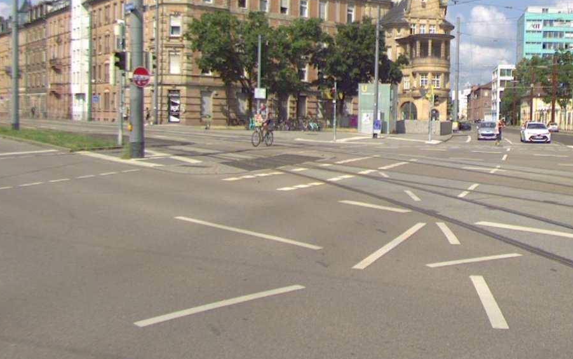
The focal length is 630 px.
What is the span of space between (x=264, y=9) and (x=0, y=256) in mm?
63862

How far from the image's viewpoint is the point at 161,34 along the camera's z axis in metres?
64.2

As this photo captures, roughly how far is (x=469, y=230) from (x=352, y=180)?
6.52 metres

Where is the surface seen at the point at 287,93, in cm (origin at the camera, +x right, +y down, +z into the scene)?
(21, -921, 7053)

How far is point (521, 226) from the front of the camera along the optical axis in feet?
28.1

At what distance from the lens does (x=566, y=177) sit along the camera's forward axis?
1554 centimetres

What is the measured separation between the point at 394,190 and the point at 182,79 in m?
53.6

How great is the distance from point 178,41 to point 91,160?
46.2 meters

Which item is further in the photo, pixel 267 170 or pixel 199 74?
pixel 199 74

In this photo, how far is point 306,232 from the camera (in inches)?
326

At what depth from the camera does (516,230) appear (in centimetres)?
836

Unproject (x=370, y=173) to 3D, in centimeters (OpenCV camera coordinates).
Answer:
(222, -14, 1639)

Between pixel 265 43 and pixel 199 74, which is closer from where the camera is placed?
pixel 265 43

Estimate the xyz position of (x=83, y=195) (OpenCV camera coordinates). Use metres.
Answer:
(-3.57, 0.24, 12.14)

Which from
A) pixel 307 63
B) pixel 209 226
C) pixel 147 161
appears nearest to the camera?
pixel 209 226

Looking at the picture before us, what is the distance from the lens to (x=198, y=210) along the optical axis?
395 inches

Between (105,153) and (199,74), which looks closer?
(105,153)

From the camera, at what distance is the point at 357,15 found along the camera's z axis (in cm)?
7480

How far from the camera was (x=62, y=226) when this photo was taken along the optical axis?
8994 millimetres

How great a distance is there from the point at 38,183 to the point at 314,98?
196ft

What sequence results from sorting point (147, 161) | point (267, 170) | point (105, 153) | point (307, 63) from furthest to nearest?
point (307, 63) > point (105, 153) > point (147, 161) > point (267, 170)

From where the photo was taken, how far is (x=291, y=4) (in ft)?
230

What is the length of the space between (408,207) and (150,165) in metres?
9.15
